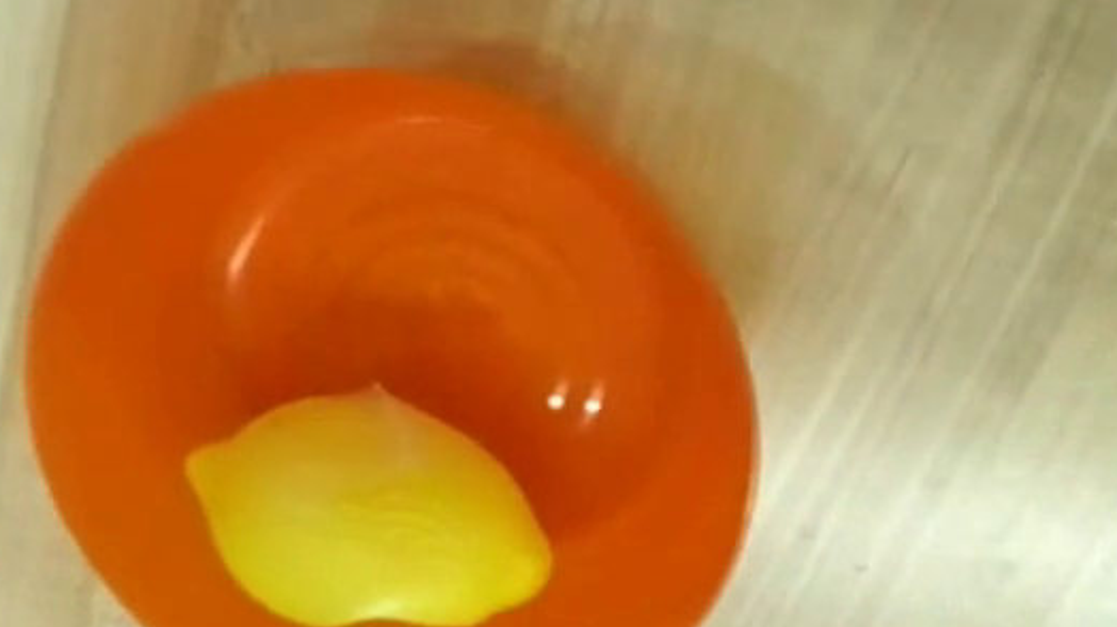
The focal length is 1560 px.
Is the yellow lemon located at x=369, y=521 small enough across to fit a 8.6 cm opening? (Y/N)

Y

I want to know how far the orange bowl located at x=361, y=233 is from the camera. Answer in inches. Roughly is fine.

11 in

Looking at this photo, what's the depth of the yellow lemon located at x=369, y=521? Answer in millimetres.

265 mm

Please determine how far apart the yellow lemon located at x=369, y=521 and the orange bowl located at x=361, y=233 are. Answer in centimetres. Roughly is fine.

6 cm

